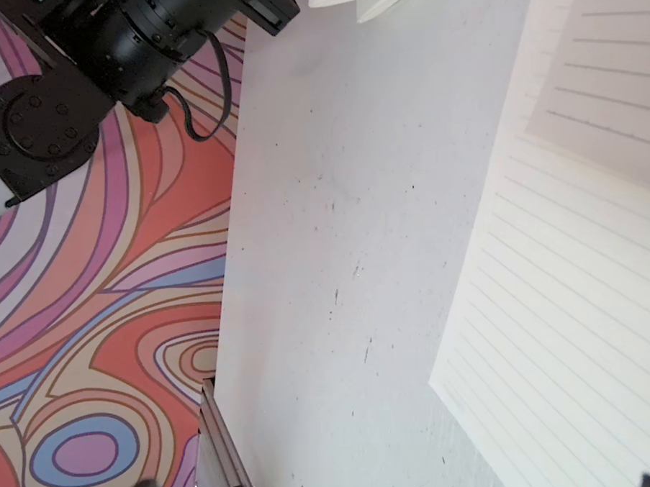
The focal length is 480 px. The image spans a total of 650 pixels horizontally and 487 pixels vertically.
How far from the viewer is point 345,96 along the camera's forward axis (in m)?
0.362

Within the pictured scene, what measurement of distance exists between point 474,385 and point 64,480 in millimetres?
669

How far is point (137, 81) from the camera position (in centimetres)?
36.1

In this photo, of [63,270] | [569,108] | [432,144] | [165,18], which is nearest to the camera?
[569,108]

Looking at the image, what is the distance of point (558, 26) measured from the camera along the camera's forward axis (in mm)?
178

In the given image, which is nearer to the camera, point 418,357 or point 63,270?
point 418,357

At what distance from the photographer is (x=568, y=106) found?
0.174m

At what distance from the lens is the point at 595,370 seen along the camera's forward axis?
16.1 cm

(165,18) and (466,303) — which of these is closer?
(466,303)

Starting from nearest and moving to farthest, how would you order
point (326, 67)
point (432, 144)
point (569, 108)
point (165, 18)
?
point (569, 108)
point (432, 144)
point (165, 18)
point (326, 67)

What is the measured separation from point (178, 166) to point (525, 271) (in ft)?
1.863

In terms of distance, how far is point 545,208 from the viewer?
0.183 meters

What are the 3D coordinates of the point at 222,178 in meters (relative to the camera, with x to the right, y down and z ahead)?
(-0.135, -0.085, 0.700)

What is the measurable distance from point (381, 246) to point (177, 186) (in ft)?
1.466

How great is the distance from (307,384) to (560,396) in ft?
0.862

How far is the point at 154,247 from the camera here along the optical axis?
0.689 metres

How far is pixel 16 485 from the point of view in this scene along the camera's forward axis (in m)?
0.685

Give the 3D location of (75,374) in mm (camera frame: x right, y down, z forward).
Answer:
(-310, 155, 686)

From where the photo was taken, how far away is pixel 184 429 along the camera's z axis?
75.3 centimetres

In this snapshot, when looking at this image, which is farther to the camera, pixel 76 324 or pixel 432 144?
pixel 76 324

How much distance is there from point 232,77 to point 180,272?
259 millimetres

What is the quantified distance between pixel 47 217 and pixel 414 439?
0.544 meters

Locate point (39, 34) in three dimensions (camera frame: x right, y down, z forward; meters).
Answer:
(-0.173, -0.122, 0.331)
